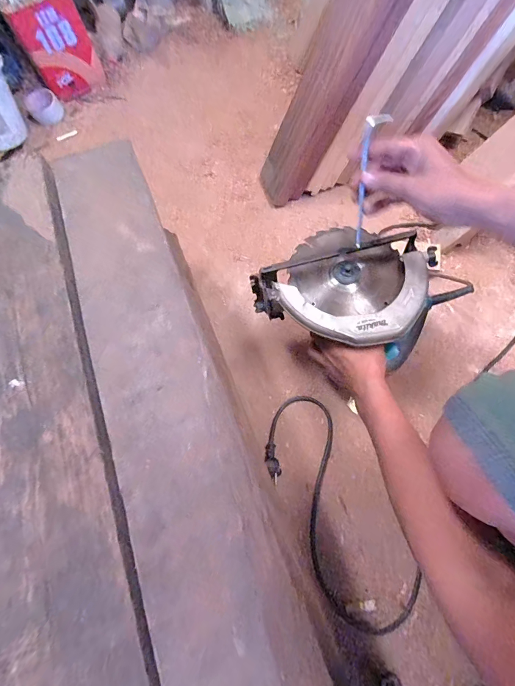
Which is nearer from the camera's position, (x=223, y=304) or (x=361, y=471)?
(x=361, y=471)

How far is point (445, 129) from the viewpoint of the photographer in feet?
2.91

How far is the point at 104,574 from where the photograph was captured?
0.32 metres

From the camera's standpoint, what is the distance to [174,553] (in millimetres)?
313

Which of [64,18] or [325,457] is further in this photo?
[64,18]

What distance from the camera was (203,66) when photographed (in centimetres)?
121.5

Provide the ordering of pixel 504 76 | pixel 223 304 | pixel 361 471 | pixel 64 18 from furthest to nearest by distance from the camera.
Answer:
pixel 64 18, pixel 504 76, pixel 223 304, pixel 361 471

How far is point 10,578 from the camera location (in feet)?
1.06

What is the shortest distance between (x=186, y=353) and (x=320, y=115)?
0.70 metres

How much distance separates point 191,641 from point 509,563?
248 mm

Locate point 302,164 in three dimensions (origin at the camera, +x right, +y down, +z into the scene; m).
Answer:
(0.111, -0.439, 0.863)

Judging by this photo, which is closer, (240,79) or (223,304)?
(223,304)

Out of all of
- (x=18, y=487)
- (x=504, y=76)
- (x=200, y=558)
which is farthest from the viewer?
(x=504, y=76)

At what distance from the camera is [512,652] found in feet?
0.80

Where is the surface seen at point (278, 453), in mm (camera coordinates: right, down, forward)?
(38, 192, 648)

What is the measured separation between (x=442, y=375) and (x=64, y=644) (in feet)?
2.14

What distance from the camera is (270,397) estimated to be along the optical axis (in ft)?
2.29

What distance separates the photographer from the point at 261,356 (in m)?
0.73

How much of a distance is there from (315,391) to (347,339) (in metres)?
0.22

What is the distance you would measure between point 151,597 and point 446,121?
1.11 m

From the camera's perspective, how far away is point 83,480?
35.1 cm

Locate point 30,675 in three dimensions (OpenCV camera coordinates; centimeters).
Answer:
(-16.9, 24.9, 30.0)

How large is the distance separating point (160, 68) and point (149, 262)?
1196 millimetres
